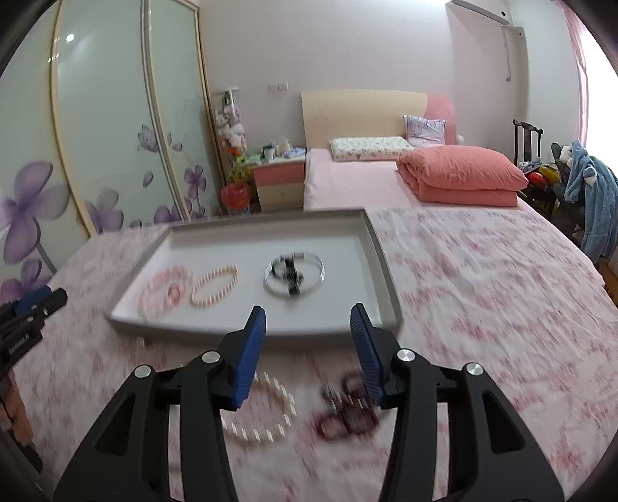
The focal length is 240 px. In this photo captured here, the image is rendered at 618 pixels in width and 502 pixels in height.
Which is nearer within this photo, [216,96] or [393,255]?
[393,255]

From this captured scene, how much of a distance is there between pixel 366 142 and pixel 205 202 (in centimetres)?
144.7

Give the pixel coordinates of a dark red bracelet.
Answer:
(348, 417)

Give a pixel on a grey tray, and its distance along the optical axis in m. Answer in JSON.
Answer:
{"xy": [386, 278], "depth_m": 0.224}

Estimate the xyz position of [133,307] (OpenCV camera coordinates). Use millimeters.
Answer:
(-231, 76, 246)

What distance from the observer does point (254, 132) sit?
2017 millimetres

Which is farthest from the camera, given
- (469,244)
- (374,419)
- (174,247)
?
(174,247)

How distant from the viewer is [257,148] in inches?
83.17

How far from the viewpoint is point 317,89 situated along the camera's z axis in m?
1.782

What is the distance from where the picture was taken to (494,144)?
6.152 feet

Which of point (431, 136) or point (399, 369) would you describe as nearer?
point (399, 369)

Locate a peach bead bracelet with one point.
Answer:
[214, 286]

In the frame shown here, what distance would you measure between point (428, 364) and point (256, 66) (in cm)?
238.6

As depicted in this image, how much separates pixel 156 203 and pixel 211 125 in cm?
108.7

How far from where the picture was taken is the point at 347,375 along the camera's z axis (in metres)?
0.172

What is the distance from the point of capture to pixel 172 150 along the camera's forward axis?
1375 mm

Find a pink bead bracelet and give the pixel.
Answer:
[164, 288]

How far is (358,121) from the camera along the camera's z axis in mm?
1880

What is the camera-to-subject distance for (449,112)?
5.644ft

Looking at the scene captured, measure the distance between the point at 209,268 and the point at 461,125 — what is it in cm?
264.8

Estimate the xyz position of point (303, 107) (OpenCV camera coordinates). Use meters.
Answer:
(-0.046, -1.257, 1.834)

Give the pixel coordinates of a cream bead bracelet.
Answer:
(270, 421)
